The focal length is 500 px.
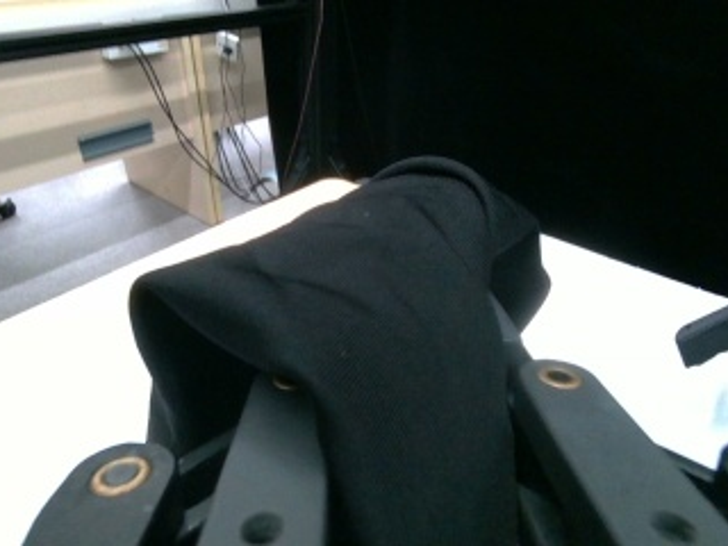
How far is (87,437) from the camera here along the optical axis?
11.17 inches

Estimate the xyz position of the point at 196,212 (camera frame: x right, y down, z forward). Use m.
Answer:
(-0.614, -0.221, 1.785)

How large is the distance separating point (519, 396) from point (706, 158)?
119.6 centimetres

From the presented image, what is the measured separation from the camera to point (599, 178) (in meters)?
1.182

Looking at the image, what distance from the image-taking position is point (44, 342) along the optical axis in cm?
36.7

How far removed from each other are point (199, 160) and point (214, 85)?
0.808 ft

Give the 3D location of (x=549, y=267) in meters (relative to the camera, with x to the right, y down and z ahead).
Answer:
(0.166, -0.005, 0.450)

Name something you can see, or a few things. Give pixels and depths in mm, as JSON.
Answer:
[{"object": "cloth", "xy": [374, 342], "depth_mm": 74}]

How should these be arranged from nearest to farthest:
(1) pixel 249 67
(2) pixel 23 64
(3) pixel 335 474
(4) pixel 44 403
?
1. (3) pixel 335 474
2. (4) pixel 44 403
3. (2) pixel 23 64
4. (1) pixel 249 67

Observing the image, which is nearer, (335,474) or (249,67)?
(335,474)

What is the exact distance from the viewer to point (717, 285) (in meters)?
1.117

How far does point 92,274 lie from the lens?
4.830ft

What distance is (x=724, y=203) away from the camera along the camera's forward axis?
3.419 feet

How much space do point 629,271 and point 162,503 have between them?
469 millimetres

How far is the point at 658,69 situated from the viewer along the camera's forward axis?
102.5 centimetres

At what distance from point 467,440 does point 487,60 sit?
4.424 feet

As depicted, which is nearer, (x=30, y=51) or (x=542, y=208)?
(x=30, y=51)

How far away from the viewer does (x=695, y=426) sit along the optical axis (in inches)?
12.12
